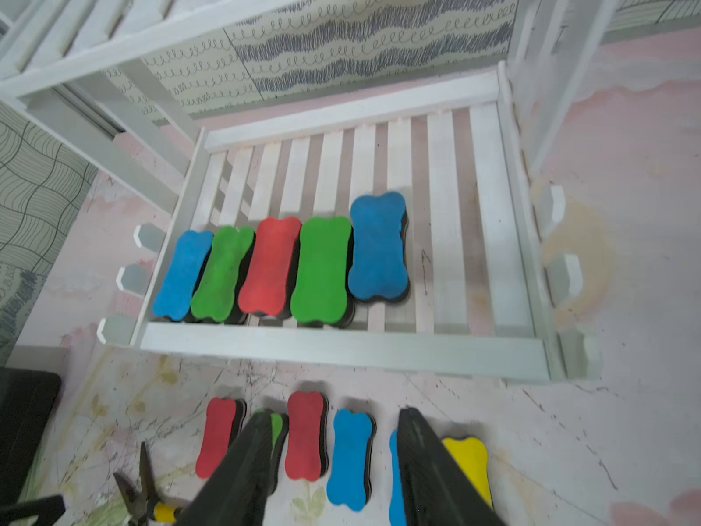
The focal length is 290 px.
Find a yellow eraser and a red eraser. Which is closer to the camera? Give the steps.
Yellow eraser: pixel (469, 452), depth ≈ 24.3 cm
Red eraser: pixel (305, 464), depth ≈ 27.7 cm
Comparison: 24.3 < 27.7
Closer to the camera: yellow eraser
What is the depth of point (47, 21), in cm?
15.8
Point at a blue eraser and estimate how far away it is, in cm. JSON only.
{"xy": [171, 305], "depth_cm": 22.8}
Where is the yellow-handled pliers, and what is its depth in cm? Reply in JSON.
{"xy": [144, 505], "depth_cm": 31.6}
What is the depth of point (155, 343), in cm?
22.8
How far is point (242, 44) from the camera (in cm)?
47.8
